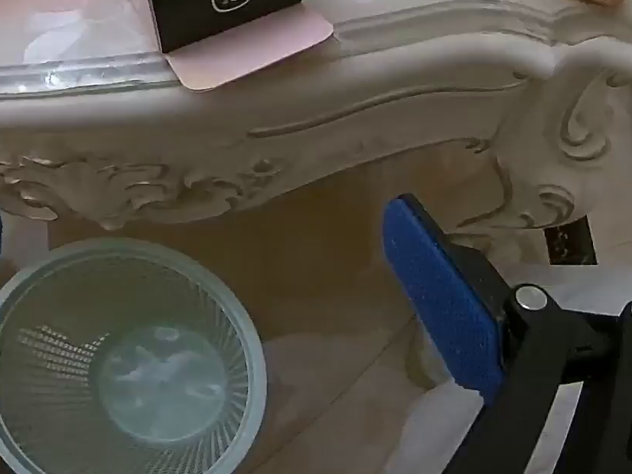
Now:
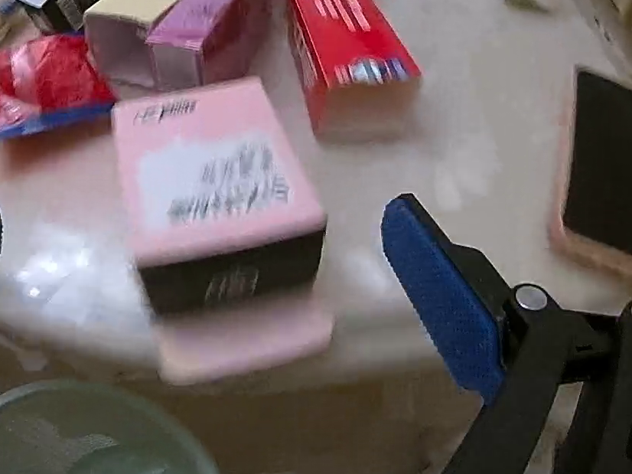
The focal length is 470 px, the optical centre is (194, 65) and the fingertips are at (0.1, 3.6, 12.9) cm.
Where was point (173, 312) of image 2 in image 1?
[182, 47]
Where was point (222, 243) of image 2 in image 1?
out of view
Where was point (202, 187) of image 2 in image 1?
out of view
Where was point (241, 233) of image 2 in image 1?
out of view
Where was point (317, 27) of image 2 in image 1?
out of view
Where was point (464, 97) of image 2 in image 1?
out of view
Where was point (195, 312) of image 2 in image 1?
[203, 43]
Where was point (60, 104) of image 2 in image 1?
out of view
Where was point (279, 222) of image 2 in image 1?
out of view
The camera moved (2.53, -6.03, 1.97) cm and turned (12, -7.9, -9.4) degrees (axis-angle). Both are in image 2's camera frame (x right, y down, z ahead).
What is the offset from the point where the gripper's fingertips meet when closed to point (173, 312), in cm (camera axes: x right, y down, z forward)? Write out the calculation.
Same point in image 1: (182, 47)
Lens distortion: too large to triangulate
Estimated depth: about 14.9 cm
Right of the camera: about -0.8 cm
Down from the camera: about 8.7 cm
Offset = (right, down, depth) - fingertips = (-0.8, 8.7, 14.9) - (0.1, 3.6, 12.9) = (-0.9, 5.1, 2.0) cm
Between the fingers? no
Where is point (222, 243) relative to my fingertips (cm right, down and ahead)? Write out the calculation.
Same point in image 1: out of view, so can't triangulate
Estimated depth: about 13.4 cm
Right of the camera: about 0.8 cm
Down from the camera: about 5.4 cm
Offset = (right, down, depth) - fingertips = (0.8, 5.4, 13.4) - (0.1, 3.6, 12.9) = (0.7, 1.8, 0.5) cm
Between the fingers? maybe
